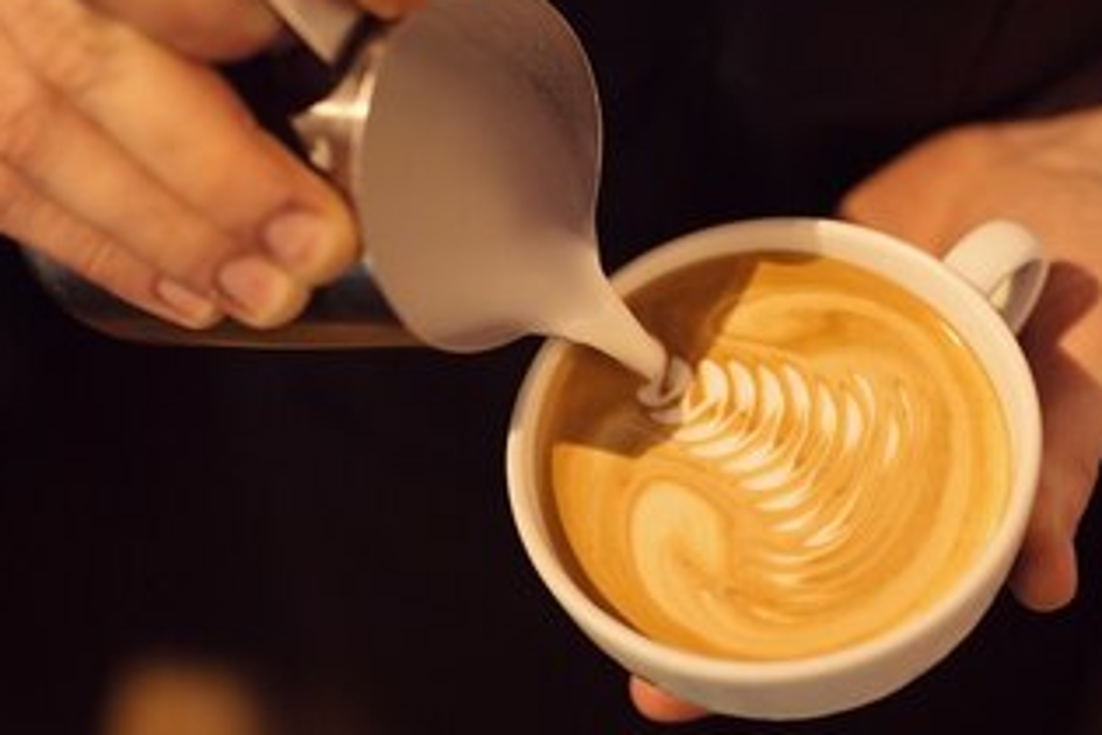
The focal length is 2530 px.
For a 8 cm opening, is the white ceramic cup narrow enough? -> No
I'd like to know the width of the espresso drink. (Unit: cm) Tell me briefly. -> The true width of the espresso drink is 9.0 cm.
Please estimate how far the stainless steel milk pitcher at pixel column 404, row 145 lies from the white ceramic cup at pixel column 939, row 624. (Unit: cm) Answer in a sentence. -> The actual distance between the stainless steel milk pitcher at pixel column 404, row 145 and the white ceramic cup at pixel column 939, row 624 is close to 14.4 cm.
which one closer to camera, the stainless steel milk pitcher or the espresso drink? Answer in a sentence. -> Between the espresso drink and the stainless steel milk pitcher, the nearer to the camera turns out to be the stainless steel milk pitcher.
